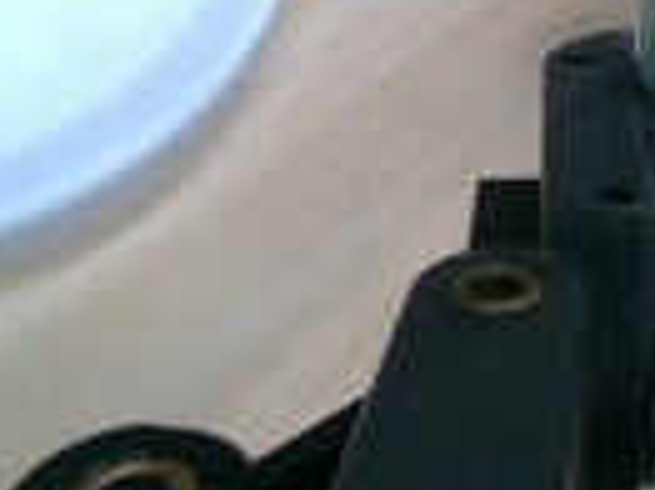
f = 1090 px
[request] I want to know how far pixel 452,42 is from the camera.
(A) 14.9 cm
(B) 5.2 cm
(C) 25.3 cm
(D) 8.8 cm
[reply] (C) 25.3 cm
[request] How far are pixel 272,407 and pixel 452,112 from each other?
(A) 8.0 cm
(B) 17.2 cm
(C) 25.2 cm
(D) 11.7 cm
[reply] (A) 8.0 cm
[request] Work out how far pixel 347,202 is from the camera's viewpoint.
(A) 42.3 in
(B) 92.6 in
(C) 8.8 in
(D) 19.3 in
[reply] (C) 8.8 in
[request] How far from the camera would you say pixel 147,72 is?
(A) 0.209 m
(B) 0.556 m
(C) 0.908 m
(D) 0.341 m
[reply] (A) 0.209 m
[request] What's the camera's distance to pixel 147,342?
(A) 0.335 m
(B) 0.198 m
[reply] (B) 0.198 m
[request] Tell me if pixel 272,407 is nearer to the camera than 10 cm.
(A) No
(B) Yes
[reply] (A) No
